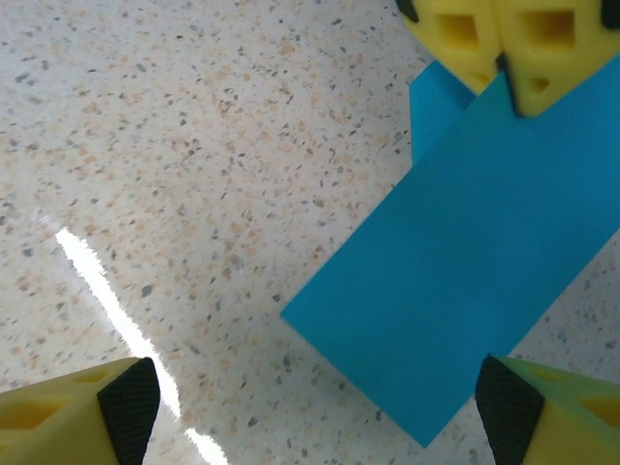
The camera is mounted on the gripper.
Question: Estimate depth: point (565,157).
Answer: about 10.2 centimetres

Question: Work out how far point (338,229) is from the camera's viewpoint.
Answer: about 14.6 centimetres

Question: Guess how far point (525,395) is from the lens.
Answer: about 7.4 centimetres

Question: how far point (589,367) from point (115,201)
Answer: about 19.2 centimetres

Question: I'm wondering how far point (338,229) is from point (53,166).
Answer: about 11.4 centimetres

Question: How far is point (53,166) from where the picture was taken?
Answer: about 14.7 centimetres

Question: Estimate how far from the lens point (197,109) is.
Answer: about 15.1 centimetres

